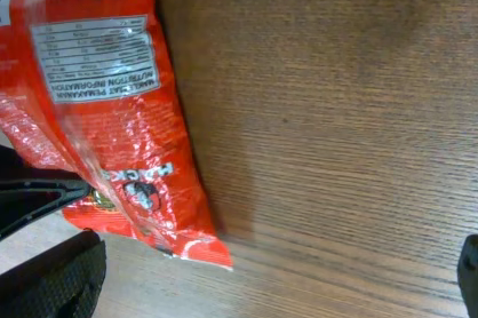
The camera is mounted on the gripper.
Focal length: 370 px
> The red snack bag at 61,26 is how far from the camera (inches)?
5.8 in.
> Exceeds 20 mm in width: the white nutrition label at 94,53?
Yes.
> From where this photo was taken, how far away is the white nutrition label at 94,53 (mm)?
150 mm.
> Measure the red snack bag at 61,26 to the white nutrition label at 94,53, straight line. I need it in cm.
1.6 cm.
